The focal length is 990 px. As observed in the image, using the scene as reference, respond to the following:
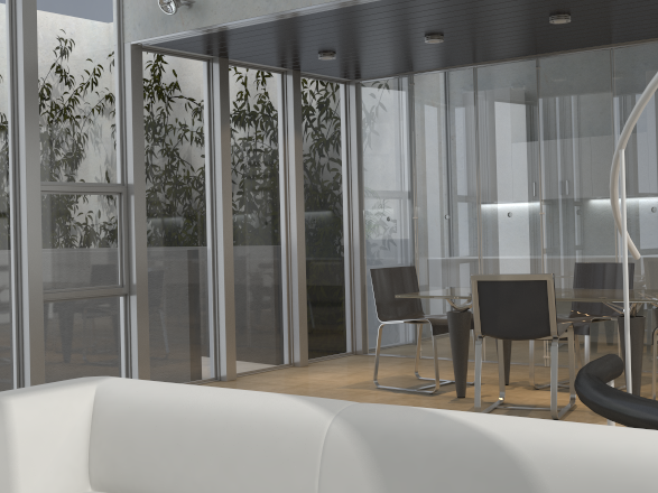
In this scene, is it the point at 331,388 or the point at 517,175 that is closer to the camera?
the point at 331,388

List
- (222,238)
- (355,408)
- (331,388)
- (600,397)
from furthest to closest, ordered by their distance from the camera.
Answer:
(222,238) > (331,388) > (600,397) > (355,408)

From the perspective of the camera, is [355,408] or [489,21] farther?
[489,21]

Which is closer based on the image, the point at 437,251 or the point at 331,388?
the point at 331,388

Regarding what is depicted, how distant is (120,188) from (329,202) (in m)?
2.49

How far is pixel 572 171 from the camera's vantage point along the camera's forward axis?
829 cm

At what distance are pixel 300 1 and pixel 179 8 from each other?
117cm

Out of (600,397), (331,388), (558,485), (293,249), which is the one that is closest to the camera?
(558,485)

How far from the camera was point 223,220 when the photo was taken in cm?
837

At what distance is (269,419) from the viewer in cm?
301

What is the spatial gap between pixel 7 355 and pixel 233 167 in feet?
8.42

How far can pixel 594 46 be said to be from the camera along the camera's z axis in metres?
8.04

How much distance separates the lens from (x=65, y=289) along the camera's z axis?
732cm

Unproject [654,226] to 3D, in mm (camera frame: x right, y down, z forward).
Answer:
(2622, -156, 7845)

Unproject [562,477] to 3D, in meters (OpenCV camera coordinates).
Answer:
(0.56, 0.56, 2.37)

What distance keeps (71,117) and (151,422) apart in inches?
178

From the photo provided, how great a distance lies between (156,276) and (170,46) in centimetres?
180

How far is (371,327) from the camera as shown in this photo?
975cm

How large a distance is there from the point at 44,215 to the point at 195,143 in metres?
1.55

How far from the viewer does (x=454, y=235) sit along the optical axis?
9.08 metres

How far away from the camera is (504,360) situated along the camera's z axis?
7565 millimetres

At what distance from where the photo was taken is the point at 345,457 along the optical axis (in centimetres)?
279

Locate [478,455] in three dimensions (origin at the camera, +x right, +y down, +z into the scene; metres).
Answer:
(0.38, 0.53, 2.53)
